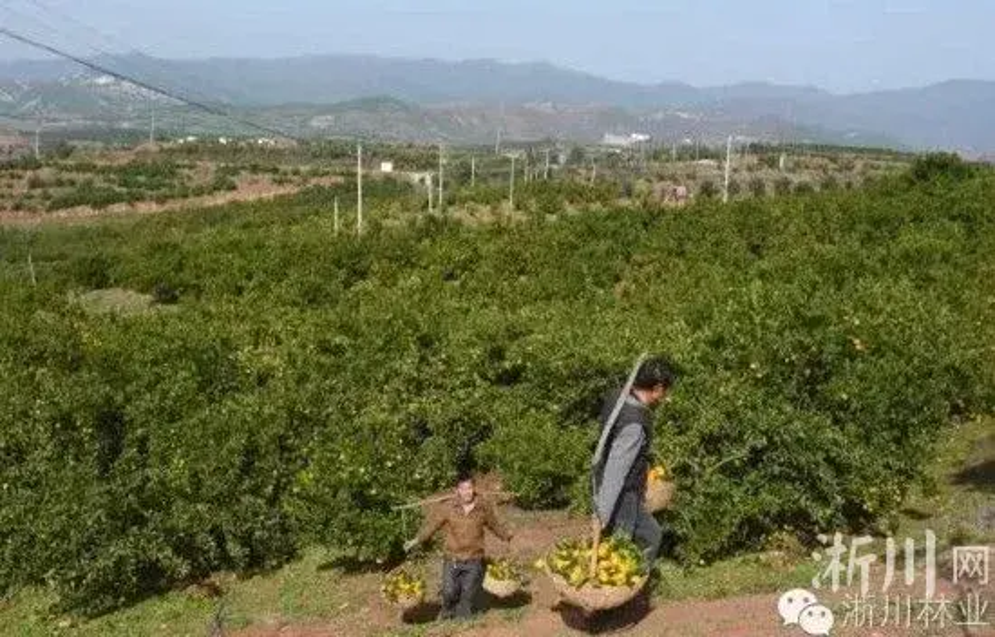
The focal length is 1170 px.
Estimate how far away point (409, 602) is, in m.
10.035
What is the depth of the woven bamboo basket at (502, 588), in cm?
961.7
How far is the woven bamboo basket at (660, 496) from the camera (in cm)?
900.0
